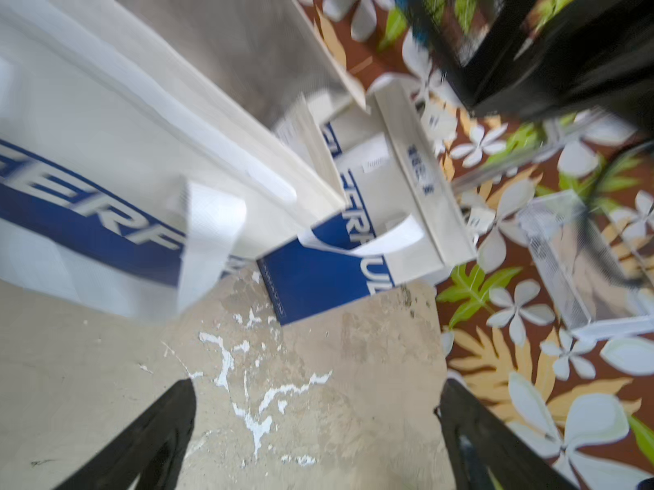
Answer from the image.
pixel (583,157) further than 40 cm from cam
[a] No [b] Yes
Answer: b
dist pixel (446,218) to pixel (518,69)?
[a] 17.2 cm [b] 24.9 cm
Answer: a
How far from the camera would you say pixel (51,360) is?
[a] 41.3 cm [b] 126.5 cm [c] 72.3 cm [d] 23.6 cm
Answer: d
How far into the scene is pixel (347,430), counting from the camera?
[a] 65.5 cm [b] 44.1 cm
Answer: b
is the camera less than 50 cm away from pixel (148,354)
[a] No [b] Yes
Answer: b
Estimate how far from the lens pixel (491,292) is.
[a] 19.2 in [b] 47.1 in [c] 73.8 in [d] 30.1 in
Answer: d
